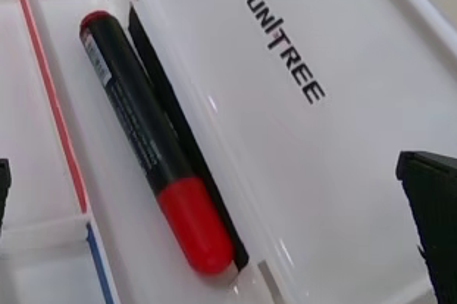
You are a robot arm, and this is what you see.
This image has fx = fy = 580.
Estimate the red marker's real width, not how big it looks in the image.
0.6 in
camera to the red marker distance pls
7.7 in
